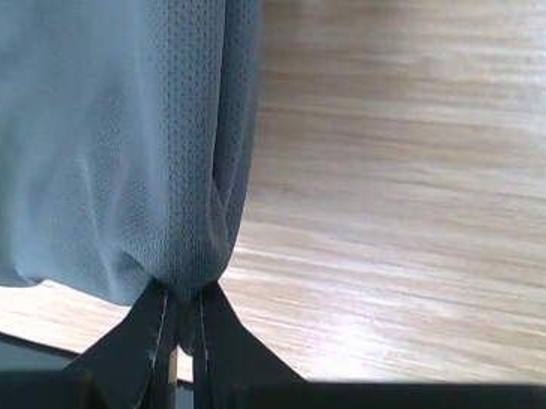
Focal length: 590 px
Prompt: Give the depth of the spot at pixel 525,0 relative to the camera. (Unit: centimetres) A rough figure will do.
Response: Around 14 cm.

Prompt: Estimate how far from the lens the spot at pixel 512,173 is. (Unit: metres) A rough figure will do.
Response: The depth is 0.16 m.

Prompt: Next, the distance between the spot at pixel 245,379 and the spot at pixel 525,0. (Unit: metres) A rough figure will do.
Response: Estimated: 0.11 m.

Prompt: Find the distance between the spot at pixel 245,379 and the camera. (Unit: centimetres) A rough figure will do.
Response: Estimated at 8 cm.

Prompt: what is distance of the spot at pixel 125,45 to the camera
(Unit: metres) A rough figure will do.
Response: The spot at pixel 125,45 sits about 0.16 m away.

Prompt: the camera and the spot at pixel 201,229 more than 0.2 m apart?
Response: No

